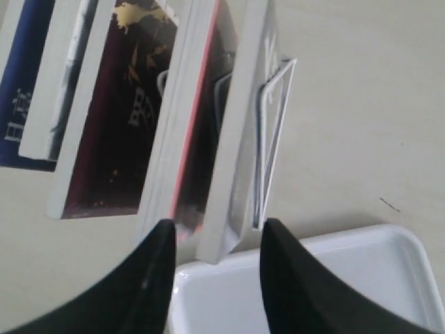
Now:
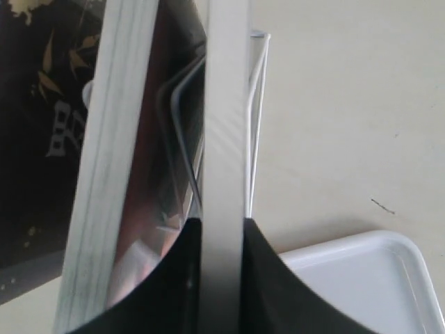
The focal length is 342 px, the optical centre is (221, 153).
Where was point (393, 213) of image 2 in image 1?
[399, 211]
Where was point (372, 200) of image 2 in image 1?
[380, 198]
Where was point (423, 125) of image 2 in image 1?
[426, 135]
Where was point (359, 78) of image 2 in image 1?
[370, 94]
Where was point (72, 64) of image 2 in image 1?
[148, 64]
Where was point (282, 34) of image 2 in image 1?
[305, 57]
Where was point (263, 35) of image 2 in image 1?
[289, 59]
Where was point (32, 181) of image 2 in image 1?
[117, 137]
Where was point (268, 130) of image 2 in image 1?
[290, 135]
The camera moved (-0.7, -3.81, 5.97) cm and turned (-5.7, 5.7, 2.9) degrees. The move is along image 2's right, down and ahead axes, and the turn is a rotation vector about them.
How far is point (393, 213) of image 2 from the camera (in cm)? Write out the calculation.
Same point in image 1: (399, 211)
Lens distortion: small
Corrected for the turn = (399, 211) rotated by (5.7, -5.7, -2.9) degrees = (358, 167)
Disparity in y = 167 − 213 = -46 px
Pixels from centre = 167 − 153 = 14 px
Depth = (focal length × move down − pixels from centre × move ahead) / disparity = (342 × (-3.81) − 14 × 5.97) / (-46) = (-1303.02 − 83.58) / (-46) = -1386.6 / (-46) = 30.1 cm
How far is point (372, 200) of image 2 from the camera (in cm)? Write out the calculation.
Same point in image 1: (380, 198)
Lens distortion: small
Corrected for the turn = (380, 198) rotated by (5.7, -5.7, -2.9) degrees = (341, 156)
Disparity in y = 156 − 200 = -44 px
Pixels from centre = 156 − 153 = 3 px
Depth = (focal length × move down − pixels from centre × move ahead) / disparity = (342 × (-3.81) − 3 × 5.97) / (-44) = (-1303.02 − 17.91) / (-44) = -1320.93 / (-44) = 30.0 cm
